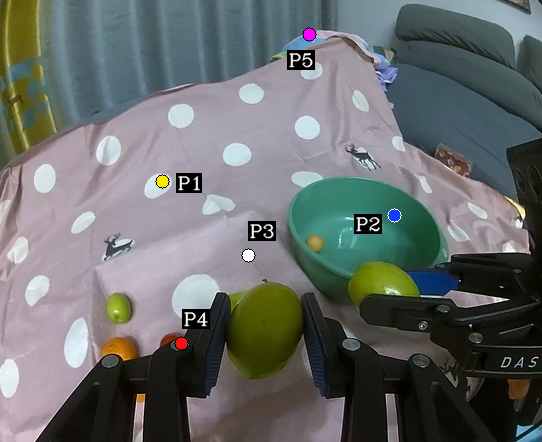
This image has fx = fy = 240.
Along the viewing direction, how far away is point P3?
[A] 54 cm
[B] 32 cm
[B]
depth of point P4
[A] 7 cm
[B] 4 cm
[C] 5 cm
[A]
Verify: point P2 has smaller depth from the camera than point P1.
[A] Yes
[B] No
[A]
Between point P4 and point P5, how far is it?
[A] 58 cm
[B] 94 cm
[B]
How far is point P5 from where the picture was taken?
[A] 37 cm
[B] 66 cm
[B]
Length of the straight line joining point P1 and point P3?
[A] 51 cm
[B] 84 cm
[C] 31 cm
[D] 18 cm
[C]
